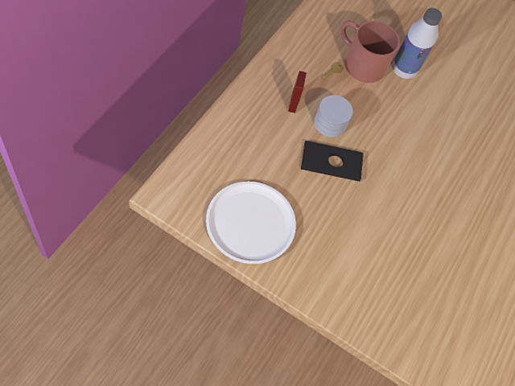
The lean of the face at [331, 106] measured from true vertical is 90 degrees.
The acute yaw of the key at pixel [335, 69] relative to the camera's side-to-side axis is 42 degrees.
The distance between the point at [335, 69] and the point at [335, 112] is 0.14 m.
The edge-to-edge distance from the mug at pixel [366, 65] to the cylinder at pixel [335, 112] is 0.09 m.
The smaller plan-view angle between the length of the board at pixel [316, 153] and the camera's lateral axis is 9 degrees.
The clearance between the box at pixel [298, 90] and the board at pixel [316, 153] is 0.06 m.
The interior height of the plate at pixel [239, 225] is 0.01 m.
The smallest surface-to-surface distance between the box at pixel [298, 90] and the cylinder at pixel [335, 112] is 0.04 m.
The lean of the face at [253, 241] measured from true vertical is 90 degrees.
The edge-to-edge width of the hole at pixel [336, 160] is 0.03 m.
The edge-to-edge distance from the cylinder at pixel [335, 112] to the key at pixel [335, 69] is 0.07 m.
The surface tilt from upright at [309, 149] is 90 degrees.
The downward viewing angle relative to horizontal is 61 degrees.
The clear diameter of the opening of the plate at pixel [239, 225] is 0.14 m.
